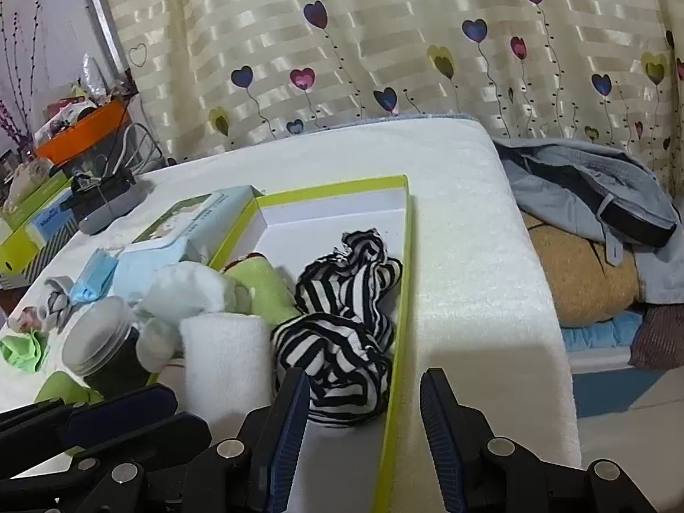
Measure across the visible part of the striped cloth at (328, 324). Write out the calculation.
Real size ≈ 5.9 cm
Edges: (287, 320), (394, 331)
Apparent size = √((394 − 287)² + (331 − 320)²) = 108 px
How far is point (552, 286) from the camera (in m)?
0.479
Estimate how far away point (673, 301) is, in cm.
41.8
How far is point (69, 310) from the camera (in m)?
0.348
